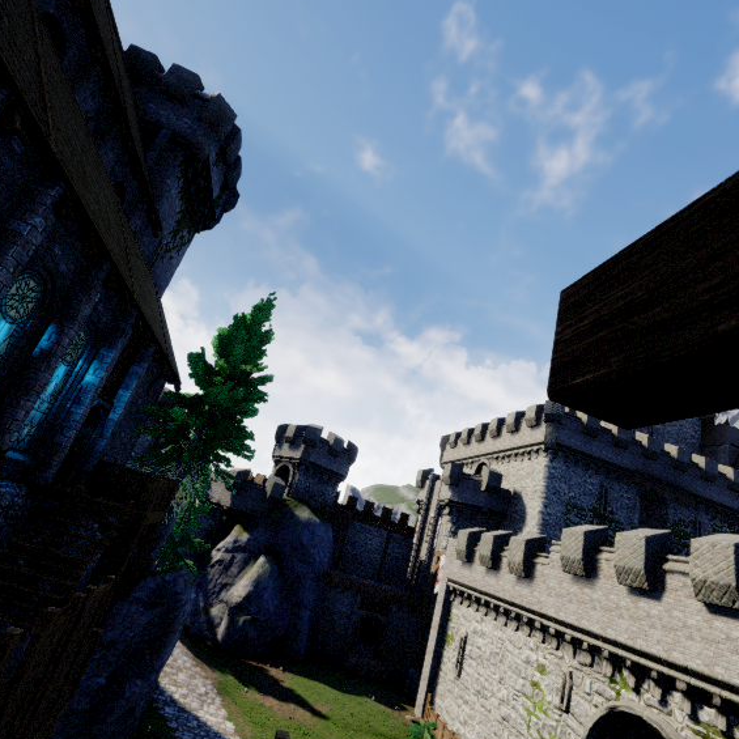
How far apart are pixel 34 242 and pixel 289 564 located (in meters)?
30.5

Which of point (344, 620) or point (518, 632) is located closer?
point (518, 632)

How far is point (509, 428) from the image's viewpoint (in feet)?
128

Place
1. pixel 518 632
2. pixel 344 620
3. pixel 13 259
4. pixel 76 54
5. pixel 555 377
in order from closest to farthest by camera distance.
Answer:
pixel 555 377, pixel 13 259, pixel 76 54, pixel 518 632, pixel 344 620

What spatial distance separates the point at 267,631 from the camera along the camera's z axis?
93.5ft

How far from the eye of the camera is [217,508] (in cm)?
3682

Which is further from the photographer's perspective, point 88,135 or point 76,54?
point 76,54

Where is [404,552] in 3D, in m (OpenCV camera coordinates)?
(3.63, 18.88, 42.68)

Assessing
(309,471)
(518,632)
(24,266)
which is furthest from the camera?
(309,471)

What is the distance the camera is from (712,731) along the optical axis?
12151 millimetres

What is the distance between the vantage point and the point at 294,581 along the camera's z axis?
3206 cm

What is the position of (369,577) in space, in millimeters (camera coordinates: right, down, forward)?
(6, 20671, 41053)

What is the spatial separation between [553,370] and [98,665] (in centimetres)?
1769

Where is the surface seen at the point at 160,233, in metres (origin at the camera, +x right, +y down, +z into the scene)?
(-10.80, -6.98, 21.57)

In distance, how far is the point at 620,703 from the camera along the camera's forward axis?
14.7 m

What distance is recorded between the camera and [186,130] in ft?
70.7

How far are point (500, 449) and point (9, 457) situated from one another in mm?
37116

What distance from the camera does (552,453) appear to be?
33.7m

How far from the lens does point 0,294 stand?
25.0ft

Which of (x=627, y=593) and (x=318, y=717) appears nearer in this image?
(x=627, y=593)

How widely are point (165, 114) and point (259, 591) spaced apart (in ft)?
99.3

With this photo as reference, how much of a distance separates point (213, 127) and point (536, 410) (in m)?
31.0

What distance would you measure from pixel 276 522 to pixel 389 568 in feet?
46.1
